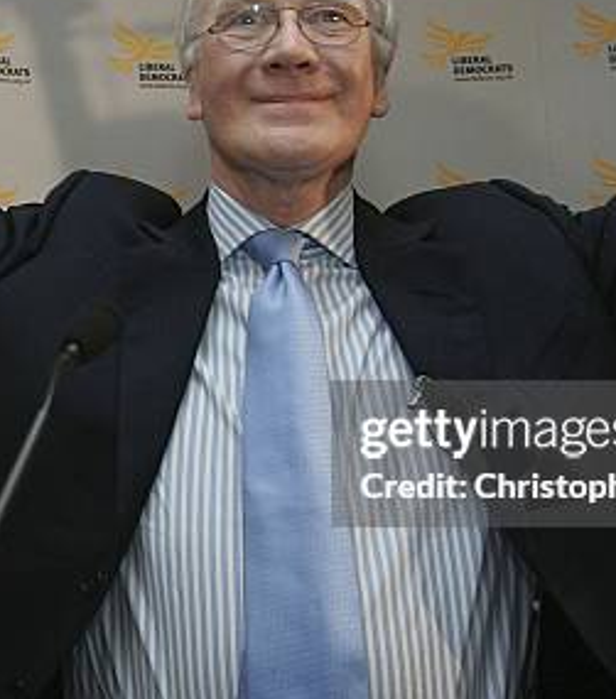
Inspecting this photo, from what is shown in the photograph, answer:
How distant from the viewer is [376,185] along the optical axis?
256cm

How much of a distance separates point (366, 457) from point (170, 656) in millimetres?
231

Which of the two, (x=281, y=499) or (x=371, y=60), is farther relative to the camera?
(x=371, y=60)

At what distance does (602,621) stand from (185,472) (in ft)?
1.20

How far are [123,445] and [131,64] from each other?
4.93ft

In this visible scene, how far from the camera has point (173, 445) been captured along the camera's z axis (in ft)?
3.85

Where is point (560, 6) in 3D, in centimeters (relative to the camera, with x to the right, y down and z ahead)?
(50, -68, 260)

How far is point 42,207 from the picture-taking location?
51.8 inches

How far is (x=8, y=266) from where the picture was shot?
1256 mm

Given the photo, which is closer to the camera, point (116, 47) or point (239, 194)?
point (239, 194)

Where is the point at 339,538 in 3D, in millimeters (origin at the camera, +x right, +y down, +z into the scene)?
(26, 157, 1145)

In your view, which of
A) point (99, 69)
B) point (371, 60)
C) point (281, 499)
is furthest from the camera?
point (99, 69)

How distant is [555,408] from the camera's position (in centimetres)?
121

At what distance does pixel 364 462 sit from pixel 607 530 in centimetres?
21

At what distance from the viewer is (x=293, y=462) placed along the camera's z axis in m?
1.15

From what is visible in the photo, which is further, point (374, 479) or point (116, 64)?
point (116, 64)

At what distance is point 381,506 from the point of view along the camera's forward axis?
1.17 metres

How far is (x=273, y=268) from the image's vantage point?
4.12 feet

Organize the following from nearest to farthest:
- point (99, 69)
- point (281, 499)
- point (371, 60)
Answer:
1. point (281, 499)
2. point (371, 60)
3. point (99, 69)

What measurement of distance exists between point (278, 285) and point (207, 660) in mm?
333

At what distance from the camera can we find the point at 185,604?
1.14m

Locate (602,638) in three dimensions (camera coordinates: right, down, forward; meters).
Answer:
(0.24, 0.23, 1.11)

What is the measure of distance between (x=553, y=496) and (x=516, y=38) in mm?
1633
